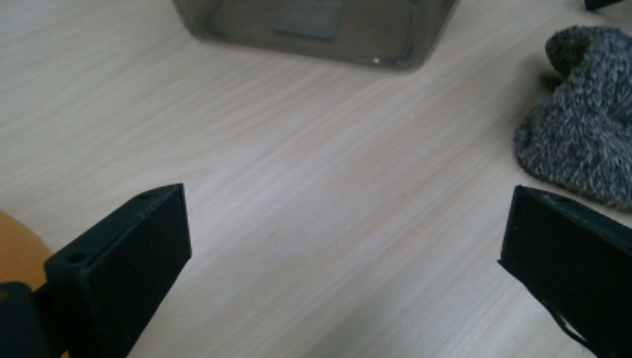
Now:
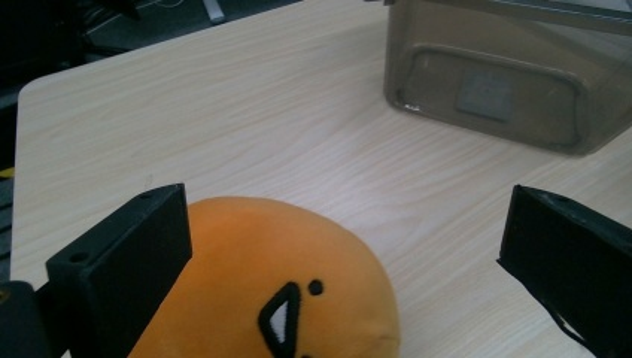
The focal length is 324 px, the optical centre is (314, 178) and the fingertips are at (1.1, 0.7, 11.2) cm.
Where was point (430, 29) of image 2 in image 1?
out of view
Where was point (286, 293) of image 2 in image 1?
out of view
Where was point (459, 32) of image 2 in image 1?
out of view
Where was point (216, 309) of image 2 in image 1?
out of view
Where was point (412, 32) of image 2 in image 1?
out of view
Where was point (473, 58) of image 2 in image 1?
out of view
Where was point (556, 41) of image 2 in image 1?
out of view
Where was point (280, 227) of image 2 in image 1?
out of view
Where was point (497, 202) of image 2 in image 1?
[307, 137]
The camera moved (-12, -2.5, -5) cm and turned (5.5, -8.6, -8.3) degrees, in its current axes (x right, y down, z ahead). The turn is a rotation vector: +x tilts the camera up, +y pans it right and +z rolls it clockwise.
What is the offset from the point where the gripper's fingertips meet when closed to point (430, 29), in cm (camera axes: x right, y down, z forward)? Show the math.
Same point in image 1: out of view, so can't triangulate
Estimated depth ≈ 25.7 cm
Right of the camera = (x - centre x) · depth / focal length = (430 - 314) · 25.7 / 324 = 9.2 cm
Down from the camera = (y - centre y) · depth / focal length = (29 - 178) · 25.7 / 324 = -11.8 cm
From the fingertips = (right, down, depth) - fingertips = (9.2, -11.8, 25.7) - (1.1, 0.7, 11.2) = (8.1, -12.5, 14.5) cm
Between the fingers? no
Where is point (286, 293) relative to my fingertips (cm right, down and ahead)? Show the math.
Same point in image 1: out of view, so can't triangulate
Estimated depth ≈ 12.4 cm
Right of the camera = (x - centre x) · depth / focal length = (286 - 314) · 12.4 / 324 = -1.1 cm
Down from the camera = (y - centre y) · depth / focal length = (293 - 178) · 12.4 / 324 = 4.4 cm
From the fingertips = (right, down, depth) - fingertips = (-1.1, 4.4, 12.4) - (1.1, 0.7, 11.2) = (-2.2, 3.7, 1.2) cm
Between the fingers? no
